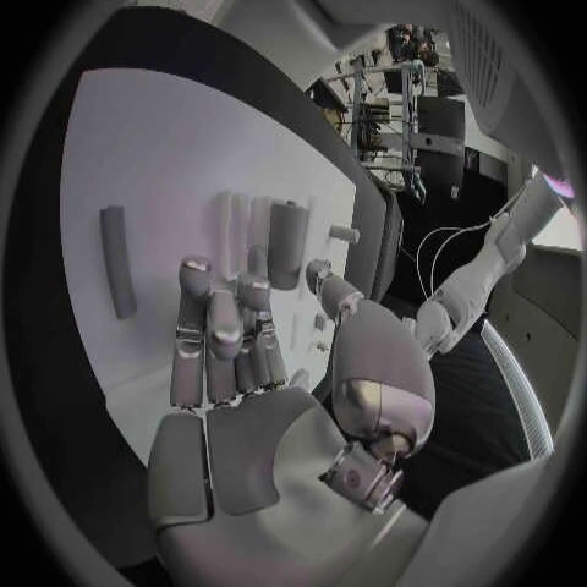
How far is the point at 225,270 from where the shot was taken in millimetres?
127

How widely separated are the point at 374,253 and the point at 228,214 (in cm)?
59.7

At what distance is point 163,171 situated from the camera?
0.075 m

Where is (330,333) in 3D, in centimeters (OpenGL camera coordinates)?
(9.5, -7.3, -36.1)

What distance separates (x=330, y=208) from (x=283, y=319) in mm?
147

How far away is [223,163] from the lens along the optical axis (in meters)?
0.103

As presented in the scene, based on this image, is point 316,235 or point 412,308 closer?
point 316,235

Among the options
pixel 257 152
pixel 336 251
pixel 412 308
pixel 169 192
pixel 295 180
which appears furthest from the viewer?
pixel 412 308

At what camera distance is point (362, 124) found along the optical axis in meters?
0.821

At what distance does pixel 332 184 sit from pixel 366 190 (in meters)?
0.200

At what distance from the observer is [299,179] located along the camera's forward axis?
0.165 metres

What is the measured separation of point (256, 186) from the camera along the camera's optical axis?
0.426 feet

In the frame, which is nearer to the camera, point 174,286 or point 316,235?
point 174,286

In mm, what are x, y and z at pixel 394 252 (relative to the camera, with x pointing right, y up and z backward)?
(895, 275, -1218)

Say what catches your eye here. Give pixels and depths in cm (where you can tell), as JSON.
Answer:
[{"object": "grey cylinder", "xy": [289, 228], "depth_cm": 13.4}, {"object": "bar", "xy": [116, 259]}]

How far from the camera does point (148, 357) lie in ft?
0.308

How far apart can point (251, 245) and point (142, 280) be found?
0.296ft

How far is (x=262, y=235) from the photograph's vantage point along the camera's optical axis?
148 millimetres
